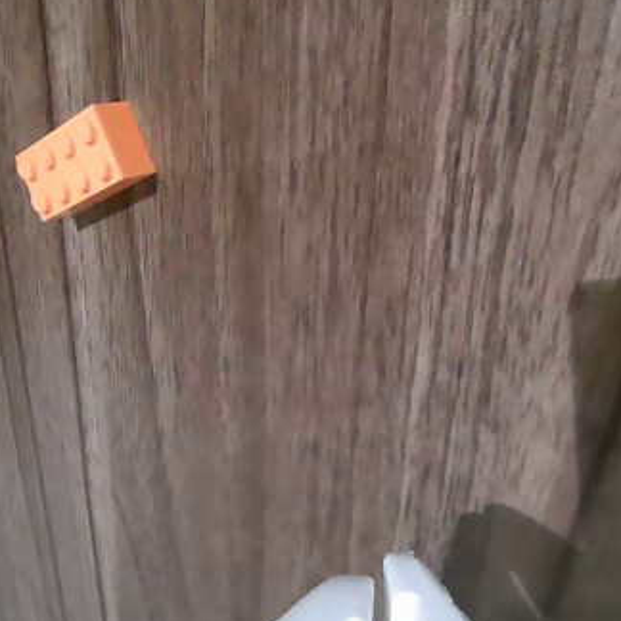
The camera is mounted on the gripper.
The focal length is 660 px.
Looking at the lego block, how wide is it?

Best guess: 0.019 meters.

